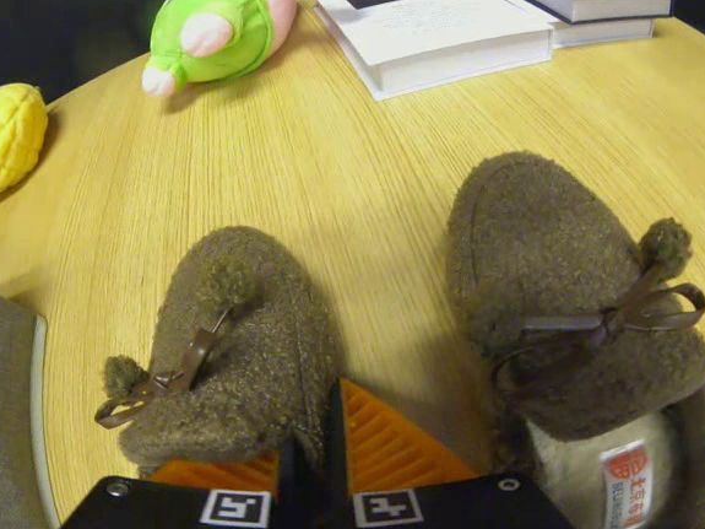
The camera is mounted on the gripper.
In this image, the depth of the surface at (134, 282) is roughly 24 centimeters.
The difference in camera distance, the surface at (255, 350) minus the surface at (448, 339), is -5 centimeters.
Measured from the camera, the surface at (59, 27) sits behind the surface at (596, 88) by 17 centimeters.
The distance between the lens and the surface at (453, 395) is 17 centimeters.
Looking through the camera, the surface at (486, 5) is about 28 centimeters away.
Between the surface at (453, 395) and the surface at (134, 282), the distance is 21 centimeters.
